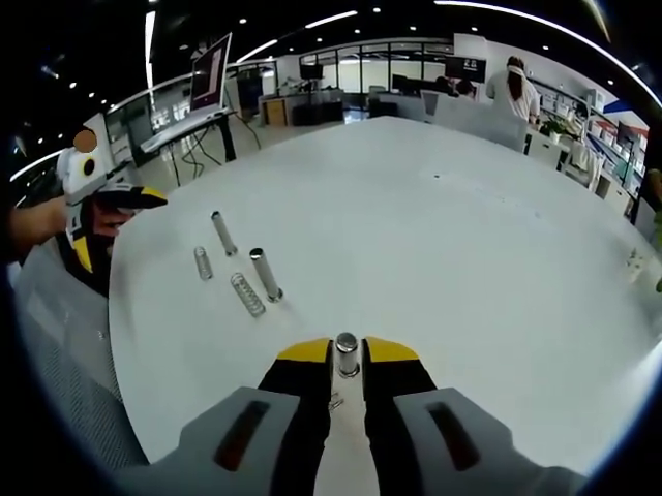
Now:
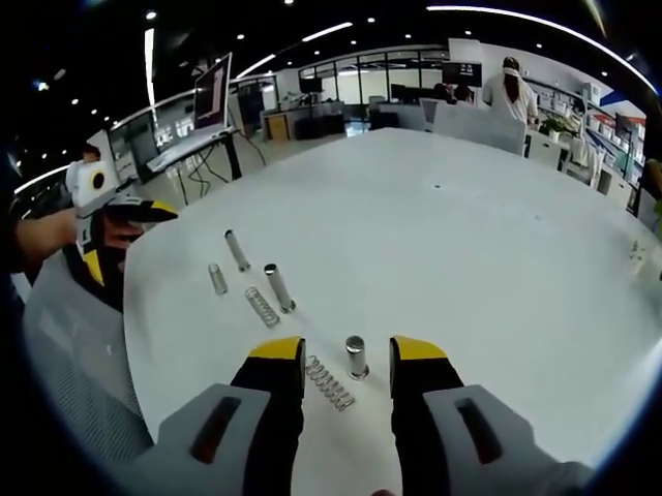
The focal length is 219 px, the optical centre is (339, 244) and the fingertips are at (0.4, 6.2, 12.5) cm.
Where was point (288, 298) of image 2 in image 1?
[274, 285]
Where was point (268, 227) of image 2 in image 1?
[258, 210]
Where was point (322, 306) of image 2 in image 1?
[311, 295]
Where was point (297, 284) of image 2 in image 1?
[284, 271]
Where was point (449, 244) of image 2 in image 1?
[447, 237]
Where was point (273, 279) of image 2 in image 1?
[259, 265]
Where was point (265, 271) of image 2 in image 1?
[251, 255]
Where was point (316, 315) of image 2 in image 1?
[304, 305]
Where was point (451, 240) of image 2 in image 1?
[450, 233]
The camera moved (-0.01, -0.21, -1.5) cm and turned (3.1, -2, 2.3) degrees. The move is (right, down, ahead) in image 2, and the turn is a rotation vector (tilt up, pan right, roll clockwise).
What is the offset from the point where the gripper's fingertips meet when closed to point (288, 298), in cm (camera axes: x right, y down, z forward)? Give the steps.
Same point in image 1: (274, 285)
Lens distortion: small
Without the rotation = (274, 285) rotated by (-3.1, 2, -2.3) degrees = (283, 299)
Shift in x = 283 − 288 = -5 px, too small to triangulate
Estimated depth ≈ 20.5 cm
Right of the camera ≈ -5.0 cm
Down from the camera ≈ 5.2 cm
Offset = (right, down, depth) − fingertips = (-5.0, 5.2, 20.5) − (0.4, 6.2, 12.5) = (-5.4, -1.0, 8.0) cm
Between the fingers? no
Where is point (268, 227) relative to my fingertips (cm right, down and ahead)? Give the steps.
Same point in image 1: (258, 210)
Lens distortion: small
Without the rotation = (258, 210) rotated by (-3.1, 2, -2.3) degrees = (266, 225)
Shift in x = 266 − 268 = -2 px, too small to triangulate
Estimated depth ≈ 33.8 cm
Right of the camera ≈ -11.5 cm
Down from the camera ≈ -2.7 cm
Offset = (right, down, depth) − fingertips = (-11.5, -2.7, 33.8) − (0.4, 6.2, 12.5) = (-11.9, -8.9, 21.3) cm
Between the fingers? no
